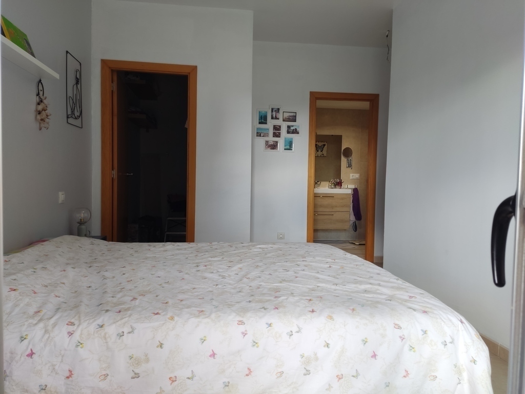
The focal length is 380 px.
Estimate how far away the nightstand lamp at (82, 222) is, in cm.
284.0
